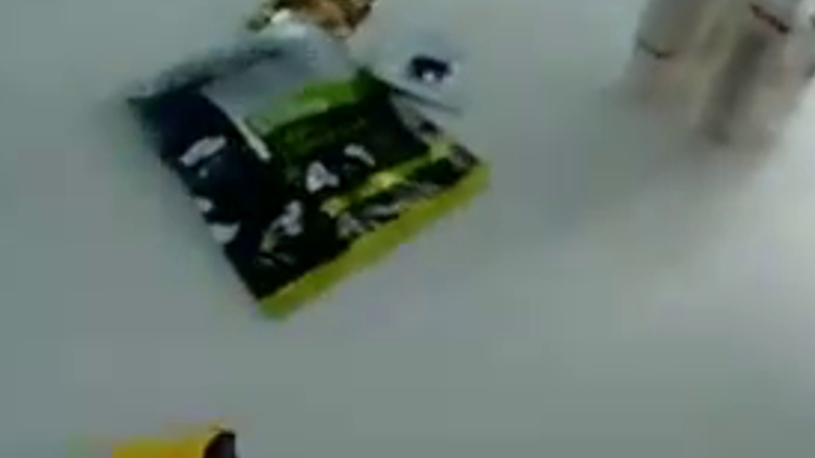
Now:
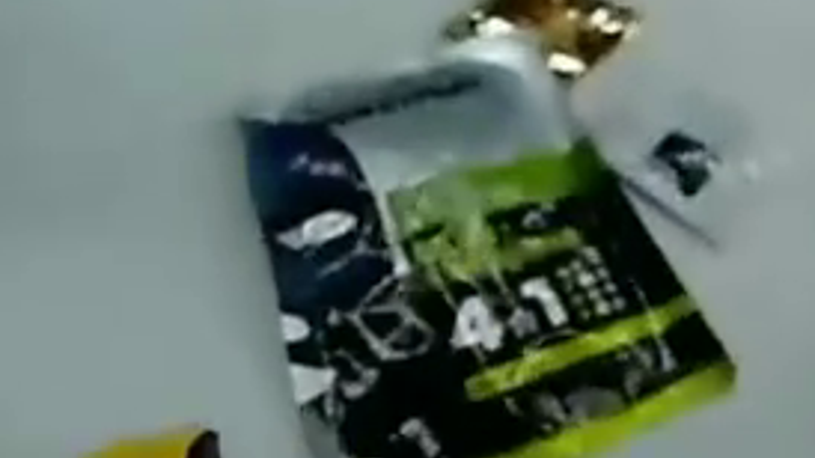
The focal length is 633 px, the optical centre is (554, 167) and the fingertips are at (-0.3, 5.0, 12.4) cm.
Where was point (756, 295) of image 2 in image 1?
[495, 133]
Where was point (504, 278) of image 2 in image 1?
[330, 148]
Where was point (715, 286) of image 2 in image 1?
[466, 131]
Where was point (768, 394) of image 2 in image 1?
[518, 183]
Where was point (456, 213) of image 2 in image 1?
[291, 120]
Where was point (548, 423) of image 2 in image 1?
[383, 219]
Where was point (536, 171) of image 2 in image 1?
[335, 91]
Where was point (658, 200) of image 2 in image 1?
[416, 95]
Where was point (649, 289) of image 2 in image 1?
[426, 140]
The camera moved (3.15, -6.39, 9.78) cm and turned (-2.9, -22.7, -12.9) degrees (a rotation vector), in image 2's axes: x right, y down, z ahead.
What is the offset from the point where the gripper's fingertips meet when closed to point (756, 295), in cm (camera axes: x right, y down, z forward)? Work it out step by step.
Match in image 1: (495, 133)
Lens distortion: small
Without the rotation = (495, 133) rotated by (2.9, 22.7, 12.9) degrees = (764, 115)
Parallax in y = 115 - 295 = -180 px
Pixels from centre = 115 - 167 = -52 px
Depth = (focal length · move down - pixels from centre · move ahead) / parallax = (633 · (-6.39) - (-52) · 9.78) / (-180) = (-4044.87 - (-508.56)) / (-180) = -3536.31 / (-180) = 19.6 cm
Right of the camera ≈ 6.6 cm
Down from the camera ≈ 4.2 cm
Offset = (right, down, depth) - fingertips = (6.6, 4.2, 19.6) - (-0.3, 5.0, 12.4) = (6.9, -0.8, 7.2) cm
Between the fingers? no
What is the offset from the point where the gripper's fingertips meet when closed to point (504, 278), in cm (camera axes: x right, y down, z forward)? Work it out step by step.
Match in image 1: (330, 148)
Lens distortion: small
Without the rotation = (330, 148) rotated by (2.9, 22.7, 12.9) degrees = (600, 98)
Parallax in y = 98 - 278 = -180 px
Pixels from centre = 98 - 167 = -69 px
Depth = (focal length · move down - pixels from centre · move ahead) / parallax = (633 · (-6.39) - (-69) · 9.78) / (-180) = (-4044.87 - (-674.82)) / (-180) = -3370.05 / (-180) = 18.7 cm
Right of the camera = (x - centre x) · depth / focal length = (504 - 554) · 18.7 / 633 = -1.5 cm
Down from the camera = (y - centre y) · depth / focal length = (278 - 167) · 18.7 / 633 = 3.3 cm
Offset = (right, down, depth) - fingertips = (-1.5, 3.3, 18.7) - (-0.3, 5.0, 12.4) = (-1.2, -1.7, 6.3) cm
Between the fingers? no
